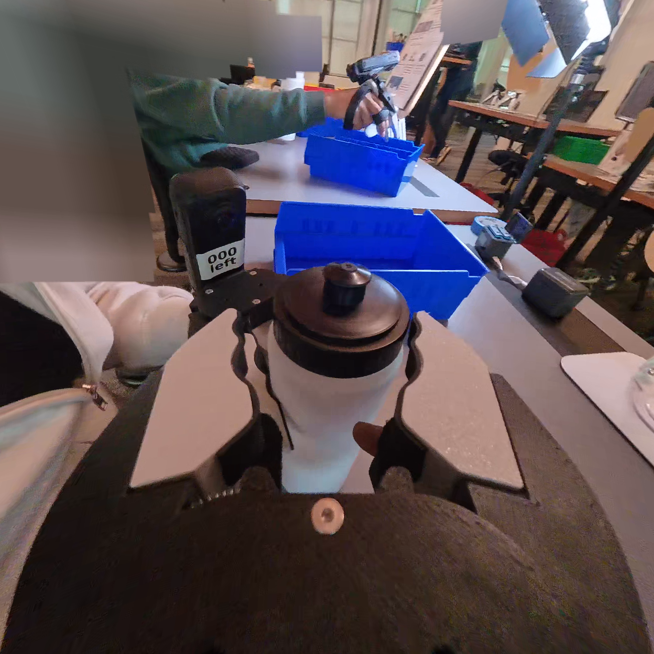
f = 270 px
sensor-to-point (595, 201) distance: 1.54 metres
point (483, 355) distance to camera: 0.41 metres
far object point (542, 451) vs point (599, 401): point (599, 401)
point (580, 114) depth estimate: 2.44 metres
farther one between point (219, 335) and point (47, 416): point (47, 416)
